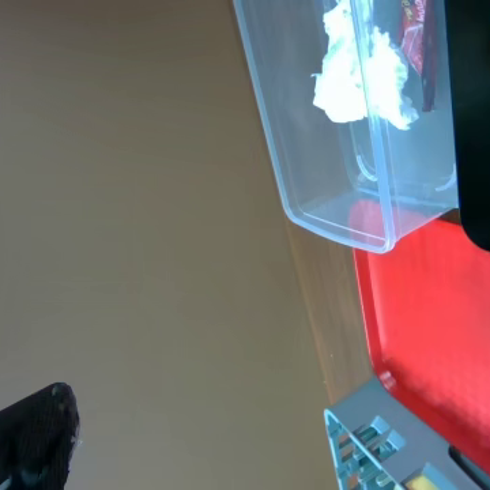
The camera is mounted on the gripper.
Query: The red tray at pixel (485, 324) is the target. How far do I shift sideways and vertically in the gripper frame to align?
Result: The gripper should go 0.190 meters right and 0.180 meters down.
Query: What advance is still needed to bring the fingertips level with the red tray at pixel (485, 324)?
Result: 0.288 meters in the pointing direction.
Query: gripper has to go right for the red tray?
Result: Yes
